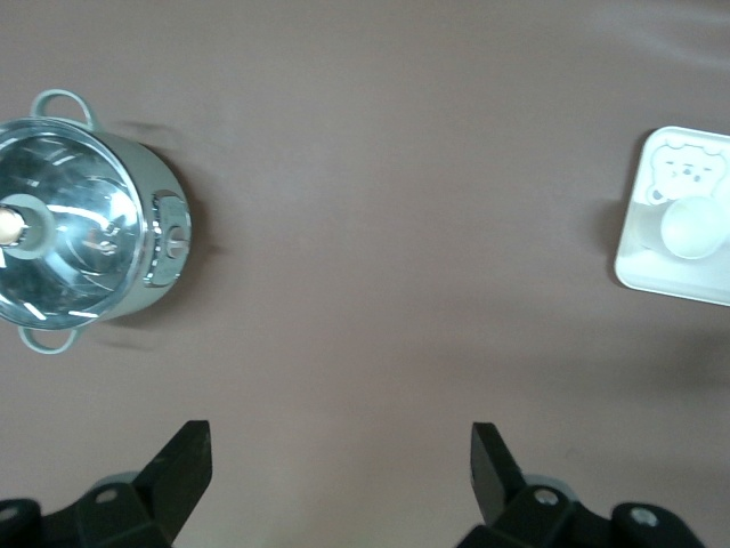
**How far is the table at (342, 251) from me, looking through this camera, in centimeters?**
62.8 centimeters

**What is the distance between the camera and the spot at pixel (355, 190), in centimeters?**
61.8 centimeters

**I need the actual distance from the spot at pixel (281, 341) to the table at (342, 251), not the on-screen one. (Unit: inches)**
6.3 inches

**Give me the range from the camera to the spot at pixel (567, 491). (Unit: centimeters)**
65.3 centimeters

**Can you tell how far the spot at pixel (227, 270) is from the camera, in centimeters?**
63.7 centimeters

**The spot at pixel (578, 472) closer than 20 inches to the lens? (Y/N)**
N

